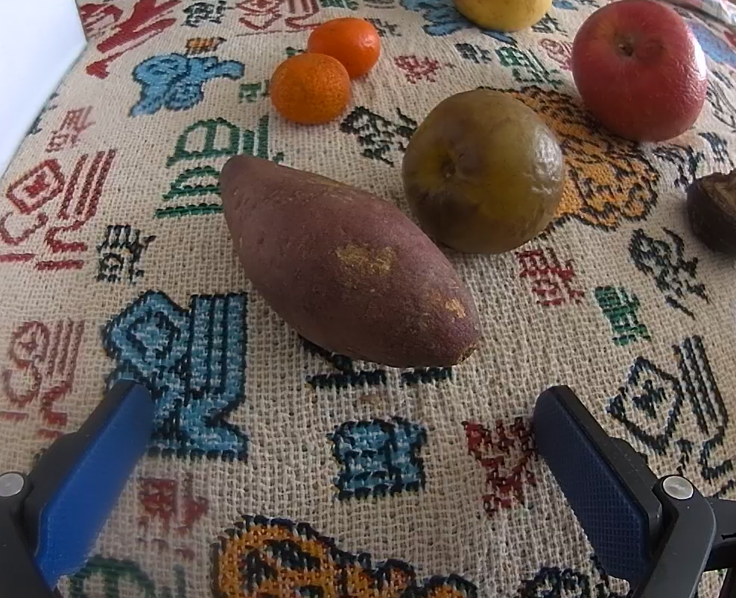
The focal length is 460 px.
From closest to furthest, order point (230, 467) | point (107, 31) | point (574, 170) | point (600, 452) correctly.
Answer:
1. point (600, 452)
2. point (230, 467)
3. point (574, 170)
4. point (107, 31)

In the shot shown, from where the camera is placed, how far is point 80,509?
6.8cm

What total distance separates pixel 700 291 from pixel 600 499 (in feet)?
0.365

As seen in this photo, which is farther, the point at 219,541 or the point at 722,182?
the point at 722,182

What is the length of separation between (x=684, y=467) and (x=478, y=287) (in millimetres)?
88

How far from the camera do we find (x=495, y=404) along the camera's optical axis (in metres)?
0.119

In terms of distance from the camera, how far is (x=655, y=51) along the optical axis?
14.0cm

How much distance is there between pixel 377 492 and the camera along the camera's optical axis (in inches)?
4.15

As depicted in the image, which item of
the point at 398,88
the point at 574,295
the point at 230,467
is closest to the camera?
the point at 230,467

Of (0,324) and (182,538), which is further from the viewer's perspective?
(0,324)

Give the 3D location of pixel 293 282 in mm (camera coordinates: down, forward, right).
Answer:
(-4, 101, -17)

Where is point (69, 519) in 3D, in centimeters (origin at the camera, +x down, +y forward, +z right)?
(4.2, 6.4, -5.3)

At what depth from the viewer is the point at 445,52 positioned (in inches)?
8.38

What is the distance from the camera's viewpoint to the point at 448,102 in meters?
0.121

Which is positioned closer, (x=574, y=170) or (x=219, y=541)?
(x=219, y=541)

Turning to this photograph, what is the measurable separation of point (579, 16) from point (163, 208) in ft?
1.032

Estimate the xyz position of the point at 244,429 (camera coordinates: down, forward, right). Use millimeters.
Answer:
(34, 112, -31)

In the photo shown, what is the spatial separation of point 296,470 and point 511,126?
0.103m

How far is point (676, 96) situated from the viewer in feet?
0.476

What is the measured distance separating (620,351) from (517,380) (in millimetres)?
38

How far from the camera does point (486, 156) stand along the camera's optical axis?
11.2 centimetres

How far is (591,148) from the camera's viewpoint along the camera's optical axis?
17.8 centimetres

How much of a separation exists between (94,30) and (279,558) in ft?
1.039
